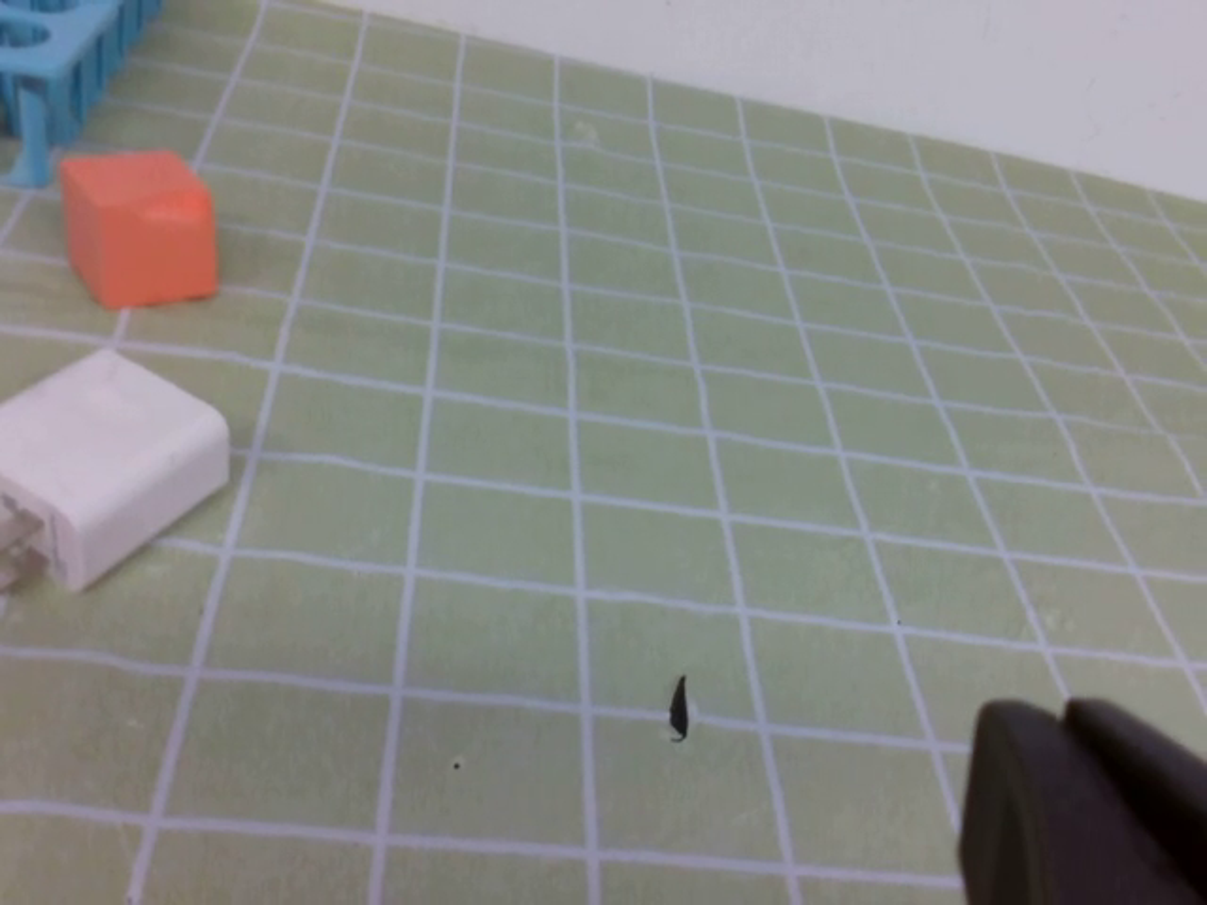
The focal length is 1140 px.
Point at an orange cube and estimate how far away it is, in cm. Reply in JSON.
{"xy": [136, 225], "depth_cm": 35.4}
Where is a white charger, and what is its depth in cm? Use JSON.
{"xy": [106, 472], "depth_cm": 28.2}
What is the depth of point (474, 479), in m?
0.352
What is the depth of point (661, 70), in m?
0.603
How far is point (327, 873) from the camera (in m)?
0.251
